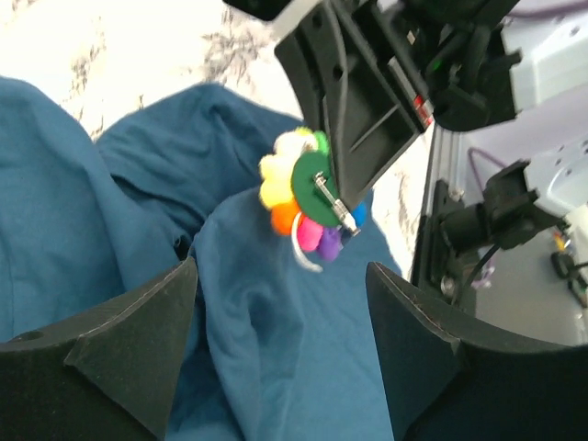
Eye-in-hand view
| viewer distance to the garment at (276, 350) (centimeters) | 26.6 |
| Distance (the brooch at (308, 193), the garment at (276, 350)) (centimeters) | 13.7 |
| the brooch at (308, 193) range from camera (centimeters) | 18.4 |
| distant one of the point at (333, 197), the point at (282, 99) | point at (282, 99) |
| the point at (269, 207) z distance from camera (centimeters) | 17.9 |
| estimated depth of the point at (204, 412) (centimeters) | 18.1 |
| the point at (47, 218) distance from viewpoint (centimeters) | 21.2 |
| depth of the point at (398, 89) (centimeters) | 22.3 |
